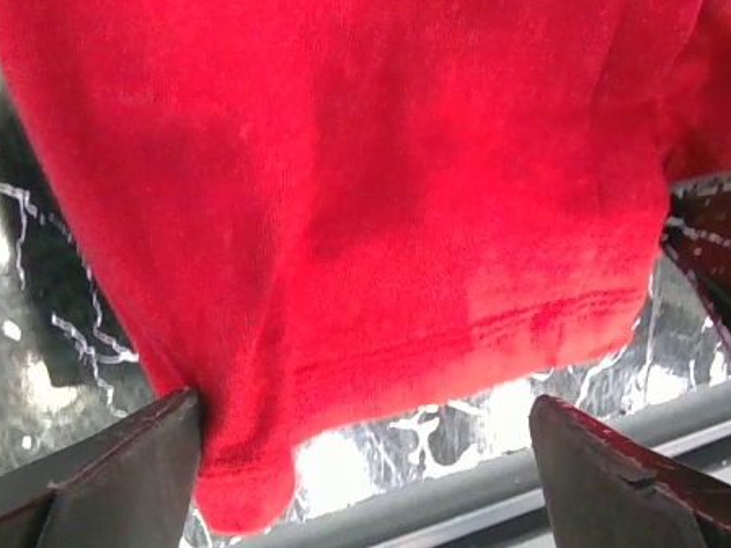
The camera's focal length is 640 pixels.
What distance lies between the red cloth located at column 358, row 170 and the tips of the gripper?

56 millimetres

